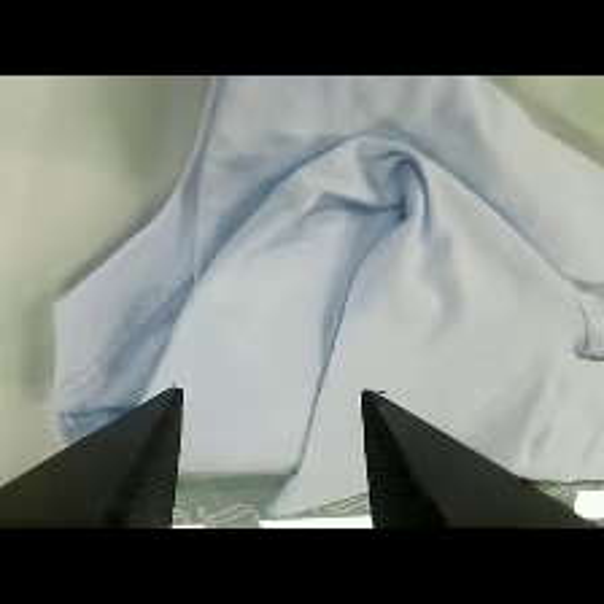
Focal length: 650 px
closer to camera (the point at <548, 152> vs the point at <244, 287>) - The point at <244, 287>
the point at <330, 333> depth estimate - 0.293 metres
Euclidean the point at <327, 314>–the point at <502, 103> - 0.126 metres
distance camera to the point at <351, 368> - 0.307 metres
the point at <327, 314> camera depth - 0.289 metres
